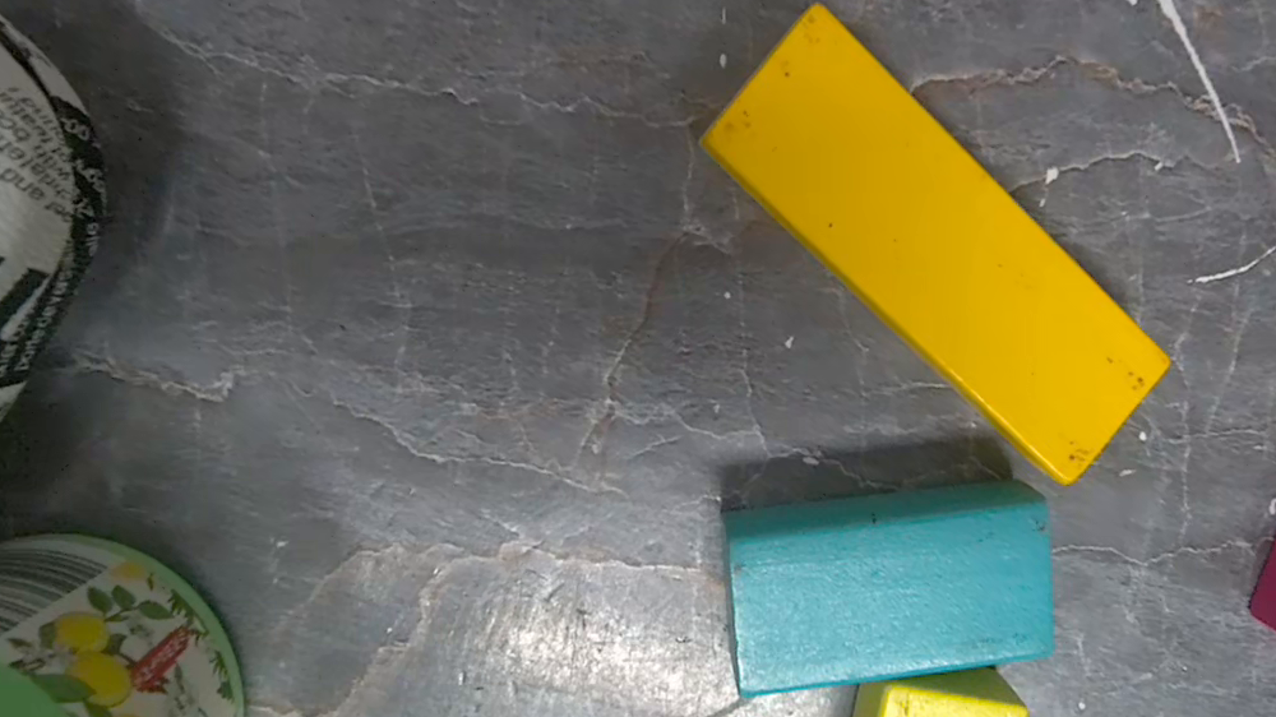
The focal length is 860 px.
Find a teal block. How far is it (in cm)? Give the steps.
Position in the image: (883, 587)
Endpoints: (732, 604), (1050, 567)
Span in the image = sqrt((1050 - 732)**2 + (604 - 567)**2) = 320 px
Physical span ~ 6.0 cm
Distance from the camera = focal length * physical span / span in the image = 860 * 6.0 / 320 = 16.1 cm
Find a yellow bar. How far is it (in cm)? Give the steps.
Position in the image: (832, 146)
Endpoints: (758, 71), (1116, 429)
Span in the image = sqrt((1116 - 758)**2 + (429 - 71)**2) = 506 px
Physical span ~ 9.1 cm
Distance from the camera = focal length * physical span / span in the image = 860 * 9.1 / 506 = 15.5 cm
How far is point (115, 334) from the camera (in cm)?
15.4
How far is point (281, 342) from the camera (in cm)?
15.7
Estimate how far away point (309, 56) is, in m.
0.15
